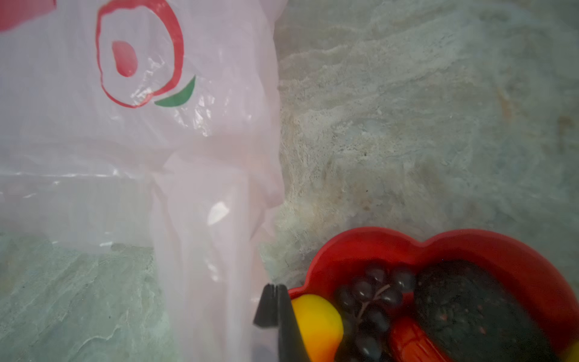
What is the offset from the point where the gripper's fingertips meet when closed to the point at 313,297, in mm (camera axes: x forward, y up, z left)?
(54, -29, -30)

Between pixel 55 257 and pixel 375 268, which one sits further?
pixel 55 257

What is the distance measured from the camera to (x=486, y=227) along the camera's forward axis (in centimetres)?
17.5

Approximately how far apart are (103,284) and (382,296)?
0.325 meters

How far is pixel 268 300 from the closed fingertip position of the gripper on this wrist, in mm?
13

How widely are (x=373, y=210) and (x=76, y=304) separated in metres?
0.385

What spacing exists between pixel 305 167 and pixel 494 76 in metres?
0.191

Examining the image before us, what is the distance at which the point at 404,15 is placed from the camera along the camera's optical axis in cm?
21.5

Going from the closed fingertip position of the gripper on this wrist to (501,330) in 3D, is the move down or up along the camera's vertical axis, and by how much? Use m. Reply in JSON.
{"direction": "down", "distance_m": 0.031}

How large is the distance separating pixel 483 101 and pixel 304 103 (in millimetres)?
166

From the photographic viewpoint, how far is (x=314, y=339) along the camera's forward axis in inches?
5.16

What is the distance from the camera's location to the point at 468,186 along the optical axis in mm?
182

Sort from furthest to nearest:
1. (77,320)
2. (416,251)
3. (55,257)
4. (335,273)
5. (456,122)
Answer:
1. (55,257)
2. (77,320)
3. (456,122)
4. (335,273)
5. (416,251)

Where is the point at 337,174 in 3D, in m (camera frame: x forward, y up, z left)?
(0.210, 0.006, -0.065)

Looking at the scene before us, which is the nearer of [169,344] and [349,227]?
[349,227]

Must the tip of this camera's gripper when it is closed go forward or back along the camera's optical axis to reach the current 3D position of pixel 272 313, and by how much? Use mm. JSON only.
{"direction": "back", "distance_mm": 19}

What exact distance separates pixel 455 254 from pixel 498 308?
1.31 inches

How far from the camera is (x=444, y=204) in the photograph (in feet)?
0.605

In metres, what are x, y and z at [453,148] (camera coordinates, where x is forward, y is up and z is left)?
(0.189, 0.029, -0.167)

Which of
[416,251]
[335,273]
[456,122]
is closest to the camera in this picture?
[416,251]

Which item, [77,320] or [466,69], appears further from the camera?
[77,320]

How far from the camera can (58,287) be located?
0.279 meters

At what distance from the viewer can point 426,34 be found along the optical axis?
0.207m

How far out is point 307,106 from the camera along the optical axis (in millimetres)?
227

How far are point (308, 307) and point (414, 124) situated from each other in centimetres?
18.6

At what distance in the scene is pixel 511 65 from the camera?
0.611 feet

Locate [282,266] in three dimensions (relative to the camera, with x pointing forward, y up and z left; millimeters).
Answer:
(211, -83, -8)
